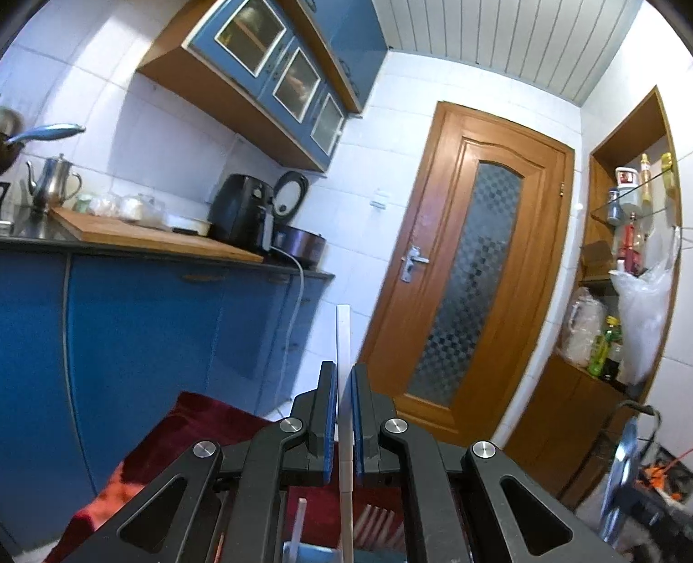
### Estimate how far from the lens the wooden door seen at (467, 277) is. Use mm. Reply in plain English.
In this image, the depth of the wooden door seen at (467, 277) is roughly 1286 mm.

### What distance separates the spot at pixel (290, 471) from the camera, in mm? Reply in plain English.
By my estimate, the spot at pixel (290, 471) is 64 mm from the camera.

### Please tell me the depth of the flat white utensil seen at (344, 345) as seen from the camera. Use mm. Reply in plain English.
From the viewpoint of this photo, the flat white utensil seen at (344, 345) is 123 mm away.

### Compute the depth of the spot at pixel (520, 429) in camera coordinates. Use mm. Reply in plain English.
The camera depth at the spot at pixel (520, 429) is 991 mm.

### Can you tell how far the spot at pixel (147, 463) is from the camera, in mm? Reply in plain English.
The spot at pixel (147, 463) lies at roughly 206 mm from the camera.

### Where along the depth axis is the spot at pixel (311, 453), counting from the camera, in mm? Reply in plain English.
The spot at pixel (311, 453) appears at a camera distance of 70 mm.

